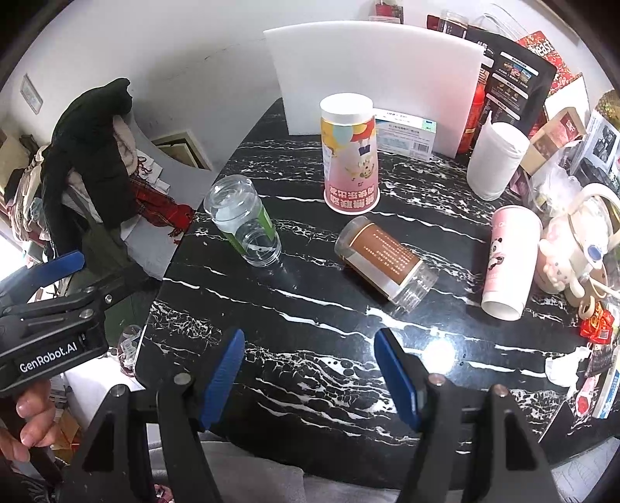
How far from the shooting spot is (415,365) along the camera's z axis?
81mm

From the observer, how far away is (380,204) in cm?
35.4

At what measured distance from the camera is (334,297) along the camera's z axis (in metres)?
0.305

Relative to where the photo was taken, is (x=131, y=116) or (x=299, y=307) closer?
(x=299, y=307)

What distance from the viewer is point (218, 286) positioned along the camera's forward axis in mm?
340

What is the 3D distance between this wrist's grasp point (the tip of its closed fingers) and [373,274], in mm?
154

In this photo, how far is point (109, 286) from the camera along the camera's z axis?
9.9 cm

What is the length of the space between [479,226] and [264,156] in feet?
1.394

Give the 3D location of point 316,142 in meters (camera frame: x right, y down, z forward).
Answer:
(0.017, -0.257, 0.443)

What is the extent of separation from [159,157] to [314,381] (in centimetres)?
99.0

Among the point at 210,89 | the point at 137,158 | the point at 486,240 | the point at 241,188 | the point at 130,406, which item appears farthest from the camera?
the point at 137,158

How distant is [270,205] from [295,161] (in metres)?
0.112

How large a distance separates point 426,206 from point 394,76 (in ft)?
0.760

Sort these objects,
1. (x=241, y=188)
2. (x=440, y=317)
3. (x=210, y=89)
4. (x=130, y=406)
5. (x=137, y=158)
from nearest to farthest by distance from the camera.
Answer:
(x=130, y=406) < (x=241, y=188) < (x=440, y=317) < (x=210, y=89) < (x=137, y=158)

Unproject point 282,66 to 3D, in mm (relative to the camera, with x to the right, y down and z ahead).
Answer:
(-47, -369, 319)

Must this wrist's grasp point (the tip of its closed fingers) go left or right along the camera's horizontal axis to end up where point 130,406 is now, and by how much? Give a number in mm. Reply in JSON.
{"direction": "left", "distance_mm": 65}

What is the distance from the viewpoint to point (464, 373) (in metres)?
0.231

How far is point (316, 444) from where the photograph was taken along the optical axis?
0.750ft

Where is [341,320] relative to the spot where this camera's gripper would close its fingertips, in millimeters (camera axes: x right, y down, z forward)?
(40, 30, 162)

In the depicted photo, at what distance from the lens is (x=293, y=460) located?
0.222 m

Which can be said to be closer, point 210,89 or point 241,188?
point 241,188

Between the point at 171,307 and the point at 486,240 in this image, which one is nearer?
the point at 486,240

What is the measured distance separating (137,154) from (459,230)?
102.8 centimetres

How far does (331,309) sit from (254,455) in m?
0.225

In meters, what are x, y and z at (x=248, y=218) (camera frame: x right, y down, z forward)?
(-0.065, -0.053, 0.247)

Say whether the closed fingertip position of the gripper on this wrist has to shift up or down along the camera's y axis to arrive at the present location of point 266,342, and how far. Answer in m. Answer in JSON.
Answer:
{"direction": "down", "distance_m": 0.060}

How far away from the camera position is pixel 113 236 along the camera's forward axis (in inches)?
25.00
